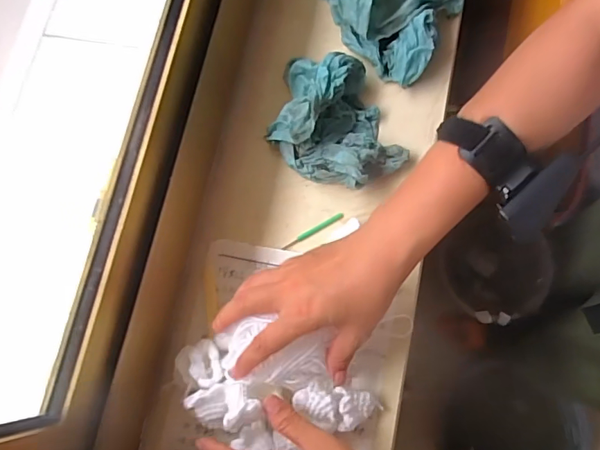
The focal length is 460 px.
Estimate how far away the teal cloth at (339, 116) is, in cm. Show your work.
Opposite edges: (278, 151), (409, 151)
Actual span ≈ 12.6 cm
Span in pixels = 409 - 278 = 131 px
Depth = focal length × actual span / span in pixels = 460 × 12.6 / 131 = 44.2 cm
